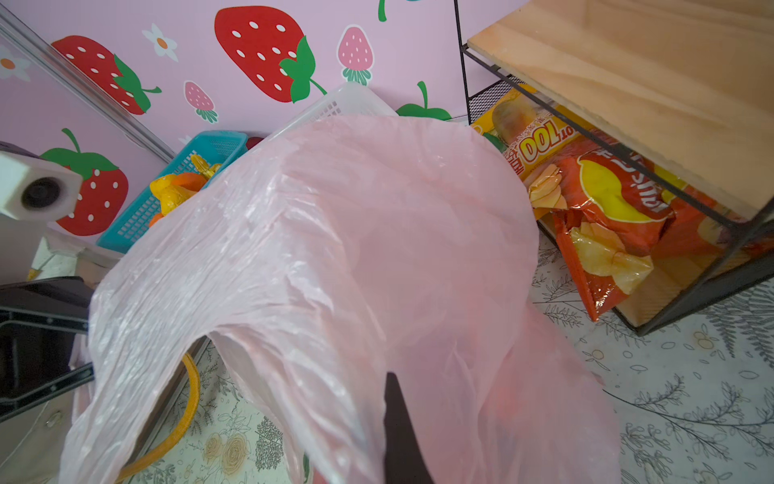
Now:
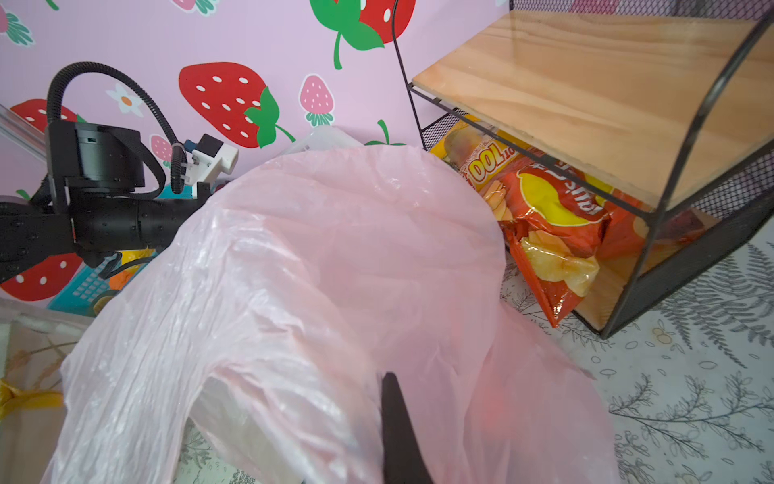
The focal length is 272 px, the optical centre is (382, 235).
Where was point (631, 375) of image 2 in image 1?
[663, 374]
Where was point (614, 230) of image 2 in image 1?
[676, 230]
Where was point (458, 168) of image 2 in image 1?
[507, 145]
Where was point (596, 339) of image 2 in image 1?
[631, 334]
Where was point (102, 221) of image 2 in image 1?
moved
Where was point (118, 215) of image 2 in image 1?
moved
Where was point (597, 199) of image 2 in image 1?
[664, 195]
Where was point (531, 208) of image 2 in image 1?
[589, 199]
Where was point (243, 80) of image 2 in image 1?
[281, 28]
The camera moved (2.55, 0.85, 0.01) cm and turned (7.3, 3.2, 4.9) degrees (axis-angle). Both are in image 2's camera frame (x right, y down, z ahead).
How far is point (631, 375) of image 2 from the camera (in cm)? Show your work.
In image 1: (663, 374)
Lens distortion: small, but non-square pixels can throw off triangulation
Estimated depth: about 22.9 cm
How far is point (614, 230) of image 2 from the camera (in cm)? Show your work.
In image 1: (676, 230)
Lens distortion: small
With the camera's turn undone = (676, 230) rotated by (-7.3, -3.2, -4.9) degrees = (645, 241)
Disparity in x = 645 - 614 = 31 px
Pixels from centre = 645 - 382 = 263 px
Depth = (focal length * move right - pixels from centre * move ahead) / disparity = (272 * 2.55 - 263 * 0.01) / 31 = (693.6 - 2.63) / 31 = 690.97 / 31 = 22.3 cm
